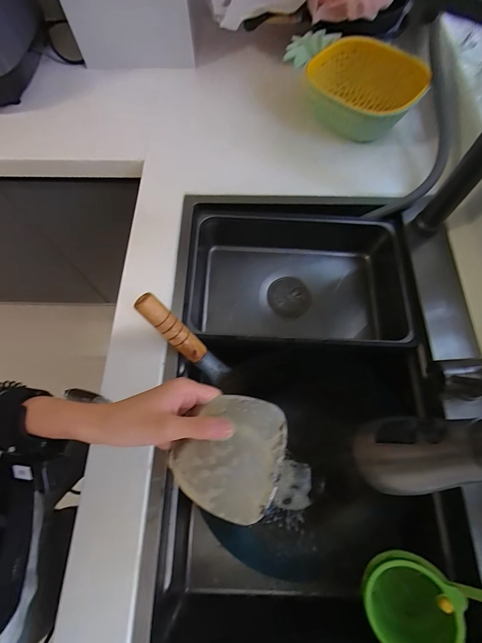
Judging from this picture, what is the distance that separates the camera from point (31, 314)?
133.2cm

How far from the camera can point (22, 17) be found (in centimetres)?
63.5

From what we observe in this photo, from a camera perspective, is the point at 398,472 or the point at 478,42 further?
the point at 478,42

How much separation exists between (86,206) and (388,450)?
84.7 centimetres

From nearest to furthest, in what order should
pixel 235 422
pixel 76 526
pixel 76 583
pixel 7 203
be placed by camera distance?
1. pixel 235 422
2. pixel 76 583
3. pixel 76 526
4. pixel 7 203

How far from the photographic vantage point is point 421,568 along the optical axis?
1.235ft

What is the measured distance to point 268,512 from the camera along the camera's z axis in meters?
0.538

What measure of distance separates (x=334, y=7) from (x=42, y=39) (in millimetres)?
636

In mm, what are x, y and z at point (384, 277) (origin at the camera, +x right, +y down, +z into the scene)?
(292, -90, 618)

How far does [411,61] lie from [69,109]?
2.310ft

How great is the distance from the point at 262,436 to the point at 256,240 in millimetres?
434

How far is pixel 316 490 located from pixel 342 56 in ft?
2.764

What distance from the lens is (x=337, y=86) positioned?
632 mm

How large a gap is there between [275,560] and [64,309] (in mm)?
1300

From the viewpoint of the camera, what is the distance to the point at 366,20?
1.968 ft

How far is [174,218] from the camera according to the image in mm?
560

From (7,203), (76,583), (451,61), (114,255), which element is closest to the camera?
(76,583)

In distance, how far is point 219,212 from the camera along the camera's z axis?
1.827ft

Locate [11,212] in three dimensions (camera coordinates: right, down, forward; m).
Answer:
(-0.600, -0.285, 0.793)

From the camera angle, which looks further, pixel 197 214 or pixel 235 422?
pixel 197 214

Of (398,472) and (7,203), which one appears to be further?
(7,203)

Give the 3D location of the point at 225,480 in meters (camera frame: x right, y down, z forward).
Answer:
(-0.013, 0.134, 0.256)

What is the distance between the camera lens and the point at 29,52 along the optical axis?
0.670 m
